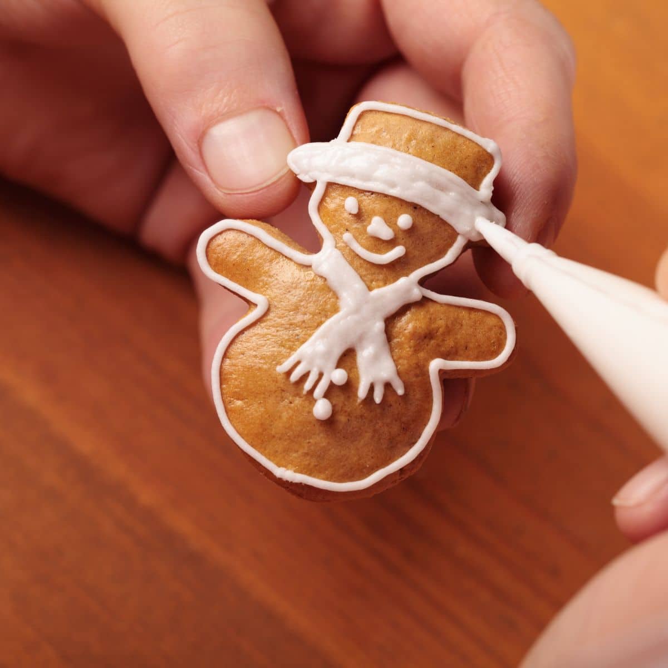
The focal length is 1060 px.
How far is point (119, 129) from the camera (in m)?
0.229
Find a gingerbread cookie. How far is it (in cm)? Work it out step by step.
Position in the image: (358, 305)
Opposite edges: (291, 490), (425, 113)
Apparent size = √((425 − 291)² + (490 − 113)²) = 400 px
Physical size ≈ 6.0 cm
Distance = focal length × physical size / apparent size = 1060 × 6.0 / 400 = 15.9 cm
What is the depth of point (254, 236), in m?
0.162
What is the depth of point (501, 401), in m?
0.223
